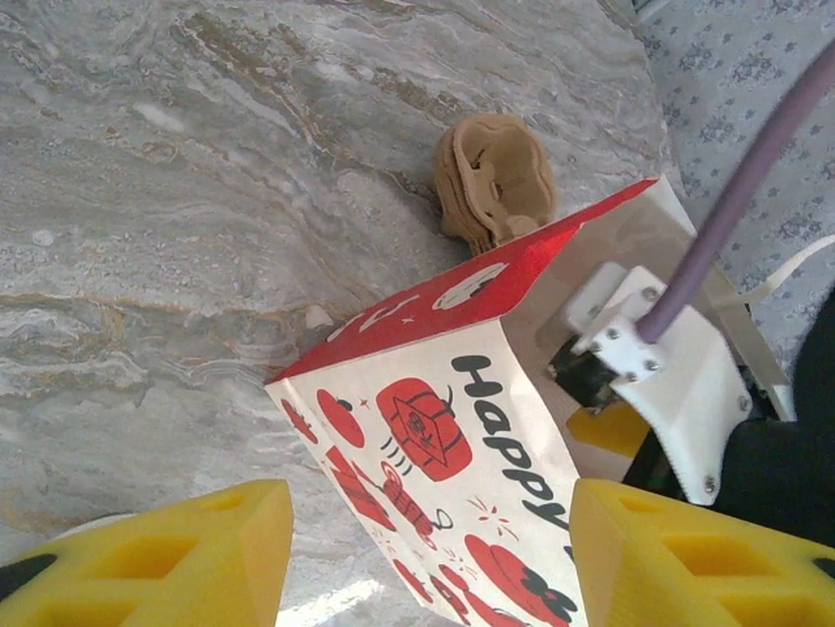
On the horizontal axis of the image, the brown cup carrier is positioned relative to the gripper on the right.
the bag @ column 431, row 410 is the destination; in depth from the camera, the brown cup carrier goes closer
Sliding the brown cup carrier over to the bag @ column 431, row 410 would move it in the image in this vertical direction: down.
